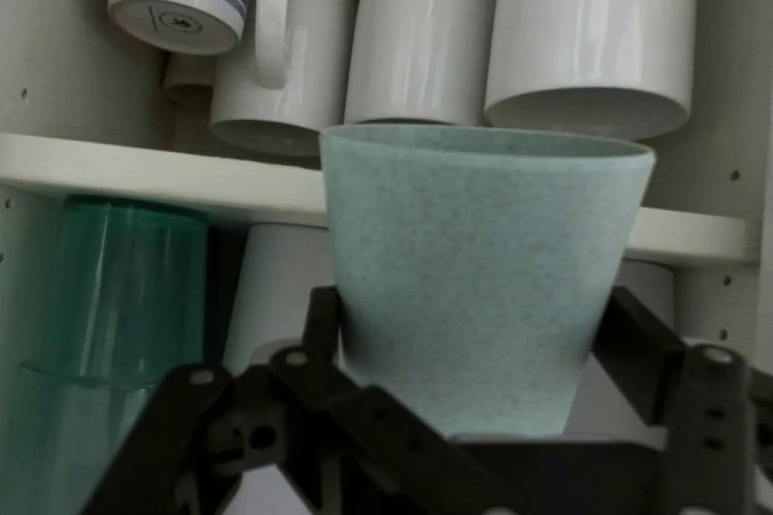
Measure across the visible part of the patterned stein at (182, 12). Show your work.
Real size ≈ 7.1 cm
Opposite edges: (108, 12), (247, 12)
Size in the image = 247 − 108 = 139 px
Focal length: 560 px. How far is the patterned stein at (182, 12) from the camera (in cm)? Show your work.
Distance = focal length × real size / size in the image = 560 × 7.1 / 139 = 28.6 cm
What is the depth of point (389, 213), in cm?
12.6
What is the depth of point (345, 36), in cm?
37.2
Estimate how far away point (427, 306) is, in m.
0.130
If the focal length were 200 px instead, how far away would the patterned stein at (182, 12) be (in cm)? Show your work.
Distance = focal length × real size / size in the image = 200 × 7.1 / 139 = 10.2 cm
